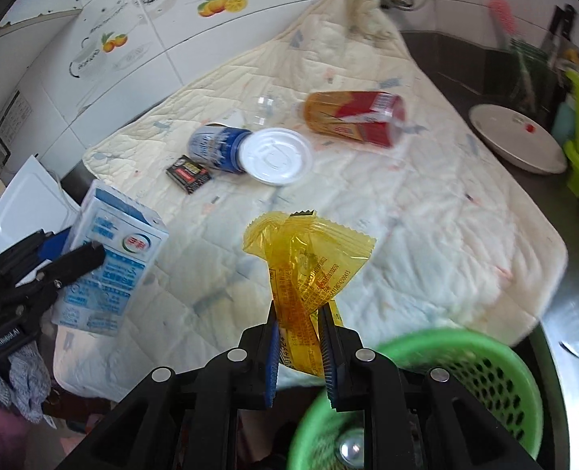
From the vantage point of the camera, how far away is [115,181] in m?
0.522

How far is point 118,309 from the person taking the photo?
151 mm

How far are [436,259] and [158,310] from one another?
11.91 inches

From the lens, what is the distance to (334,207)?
0.269 meters

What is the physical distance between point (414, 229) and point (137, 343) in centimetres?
33.5

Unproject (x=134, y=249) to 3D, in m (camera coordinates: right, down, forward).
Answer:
(-0.100, 0.008, 0.138)

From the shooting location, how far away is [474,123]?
0.269 metres

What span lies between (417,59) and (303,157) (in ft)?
1.535

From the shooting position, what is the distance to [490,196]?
215 millimetres

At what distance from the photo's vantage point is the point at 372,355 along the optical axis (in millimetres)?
75

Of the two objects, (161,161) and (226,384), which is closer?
(226,384)

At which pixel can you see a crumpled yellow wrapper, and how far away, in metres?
(306,263), 0.092 metres

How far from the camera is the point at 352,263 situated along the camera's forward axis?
0.090 meters

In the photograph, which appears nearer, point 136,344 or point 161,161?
point 136,344

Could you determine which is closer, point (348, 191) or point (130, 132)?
point (348, 191)

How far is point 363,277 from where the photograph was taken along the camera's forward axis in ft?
0.697

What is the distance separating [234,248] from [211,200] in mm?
104

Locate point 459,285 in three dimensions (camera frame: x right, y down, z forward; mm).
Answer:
(151, 44, 180)

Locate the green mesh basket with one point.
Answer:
(499, 371)
